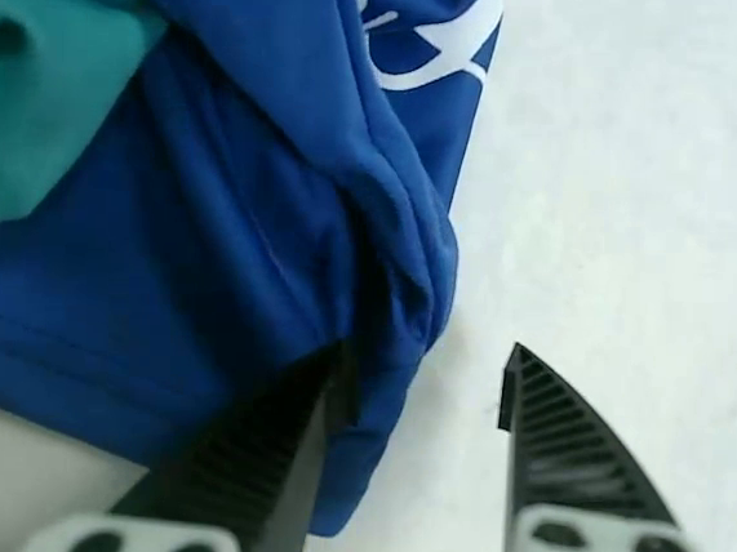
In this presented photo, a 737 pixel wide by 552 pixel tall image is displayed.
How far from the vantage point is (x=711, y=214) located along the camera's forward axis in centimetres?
14.6

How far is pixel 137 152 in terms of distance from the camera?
0.422ft

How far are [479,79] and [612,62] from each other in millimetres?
39

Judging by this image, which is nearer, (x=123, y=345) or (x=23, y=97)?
(x=23, y=97)

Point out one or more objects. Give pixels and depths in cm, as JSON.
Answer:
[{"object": "white graphic", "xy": [452, 52], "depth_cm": 13.6}]

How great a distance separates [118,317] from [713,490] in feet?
0.477

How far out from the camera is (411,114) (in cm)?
13.6

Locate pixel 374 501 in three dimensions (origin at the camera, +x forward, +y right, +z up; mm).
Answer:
(135, 2, -52)

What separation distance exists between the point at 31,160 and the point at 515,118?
0.352ft

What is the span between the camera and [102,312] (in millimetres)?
131

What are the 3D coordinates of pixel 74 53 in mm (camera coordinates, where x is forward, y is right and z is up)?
(104, -52, 39)

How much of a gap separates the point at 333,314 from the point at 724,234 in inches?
4.01

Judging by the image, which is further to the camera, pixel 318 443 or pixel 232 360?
pixel 232 360

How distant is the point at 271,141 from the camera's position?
11.6 cm

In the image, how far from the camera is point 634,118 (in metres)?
0.148

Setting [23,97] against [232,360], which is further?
[232,360]

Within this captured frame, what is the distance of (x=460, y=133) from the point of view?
13.7 cm

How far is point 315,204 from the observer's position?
0.394ft
